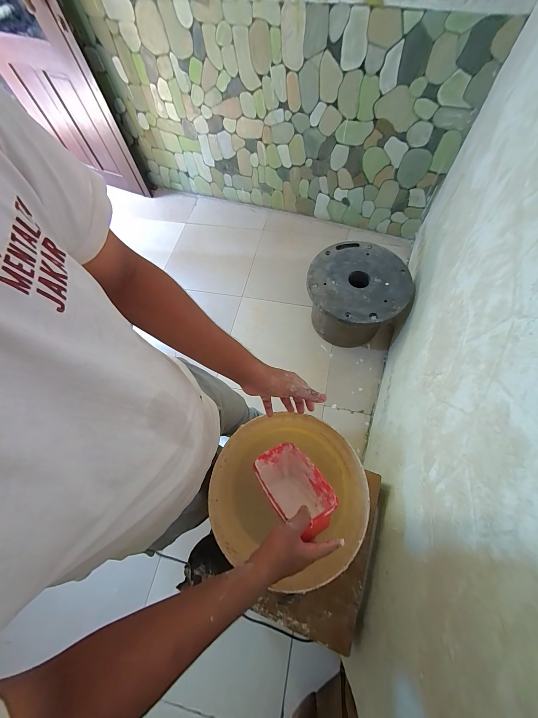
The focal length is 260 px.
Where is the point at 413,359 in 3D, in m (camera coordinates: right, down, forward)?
(0.556, -0.001, 1.003)

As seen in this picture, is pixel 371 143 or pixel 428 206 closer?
pixel 371 143

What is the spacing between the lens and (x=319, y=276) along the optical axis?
51.47 inches

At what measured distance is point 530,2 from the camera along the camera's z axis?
97.6 cm

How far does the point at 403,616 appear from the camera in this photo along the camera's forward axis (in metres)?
0.54

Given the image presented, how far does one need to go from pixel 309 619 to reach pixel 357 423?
0.80 metres

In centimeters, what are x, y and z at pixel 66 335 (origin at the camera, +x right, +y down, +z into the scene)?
(-14.6, -1.8, 19.6)

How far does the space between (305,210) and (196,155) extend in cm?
84.0

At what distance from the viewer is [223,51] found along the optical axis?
4.291 ft

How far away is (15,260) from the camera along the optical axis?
0.553 ft

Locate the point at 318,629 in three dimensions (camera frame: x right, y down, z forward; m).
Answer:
(0.130, 0.696, 0.677)

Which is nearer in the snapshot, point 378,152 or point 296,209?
point 378,152

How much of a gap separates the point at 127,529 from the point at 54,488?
0.438ft

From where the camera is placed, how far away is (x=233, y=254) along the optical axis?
1.93 m

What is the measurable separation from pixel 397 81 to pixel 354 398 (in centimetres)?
153.2

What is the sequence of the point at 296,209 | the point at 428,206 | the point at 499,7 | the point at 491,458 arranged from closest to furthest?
the point at 491,458
the point at 499,7
the point at 428,206
the point at 296,209

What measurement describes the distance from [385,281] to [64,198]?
1285 millimetres

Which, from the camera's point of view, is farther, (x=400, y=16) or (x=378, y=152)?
(x=378, y=152)

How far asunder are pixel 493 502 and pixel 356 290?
1.05 meters

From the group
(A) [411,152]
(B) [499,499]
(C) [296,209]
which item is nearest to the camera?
(B) [499,499]

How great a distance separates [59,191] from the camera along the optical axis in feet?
0.74

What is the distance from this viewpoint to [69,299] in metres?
0.20

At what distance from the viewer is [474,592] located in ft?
1.24
